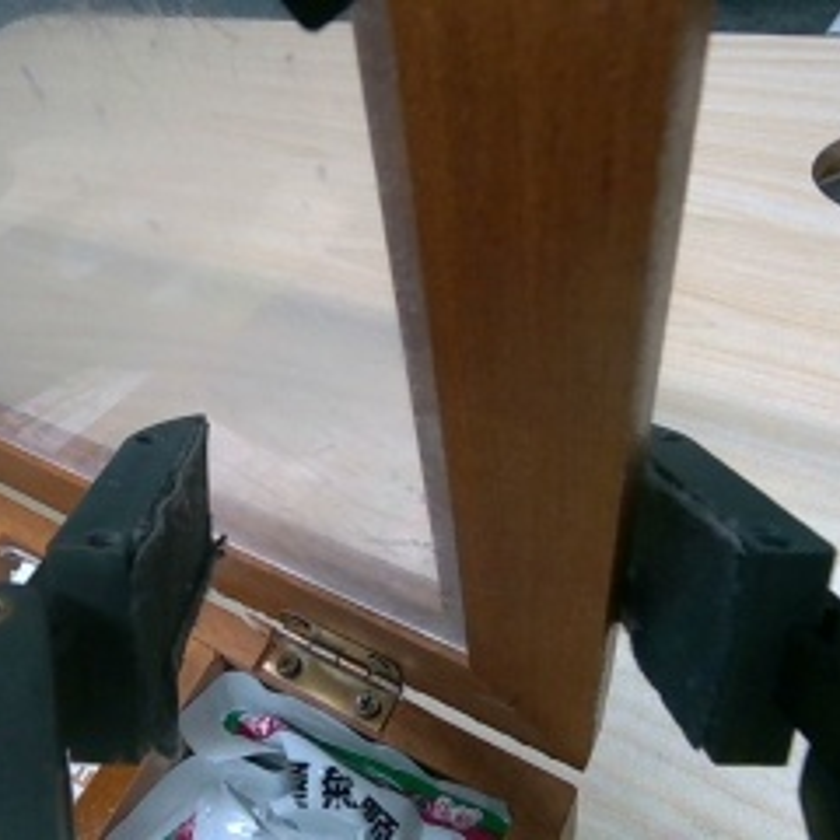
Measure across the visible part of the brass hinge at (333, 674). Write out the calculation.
Real size ~ 2.4 cm
Edges: (271, 643), (393, 704)
Size in pixels = sqrt((393 - 271)**2 + (704 - 643)**2) = 136 px
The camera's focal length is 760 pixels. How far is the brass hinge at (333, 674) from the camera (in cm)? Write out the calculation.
Depth = focal length * real size / size in pixels = 760 * 2.4 / 136 = 13.4 cm
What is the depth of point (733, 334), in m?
0.22
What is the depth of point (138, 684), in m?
0.07
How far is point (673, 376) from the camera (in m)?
0.22
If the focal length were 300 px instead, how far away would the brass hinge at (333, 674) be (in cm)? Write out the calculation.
Depth = focal length * real size / size in pixels = 300 * 2.4 / 136 = 5.3 cm
